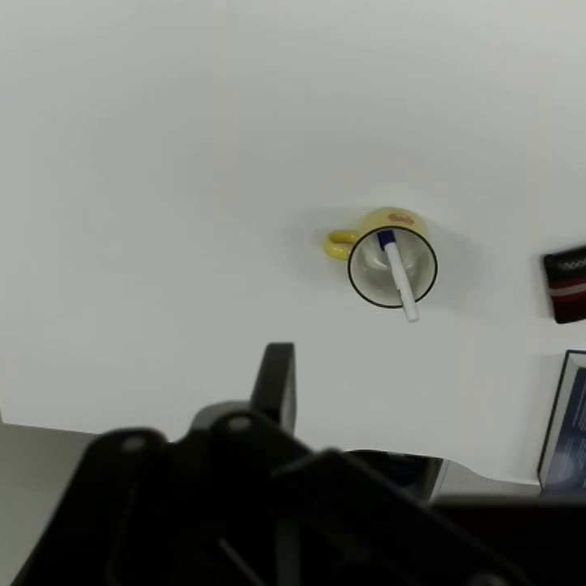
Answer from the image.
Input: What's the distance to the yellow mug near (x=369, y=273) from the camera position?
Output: approx. 27.7 inches
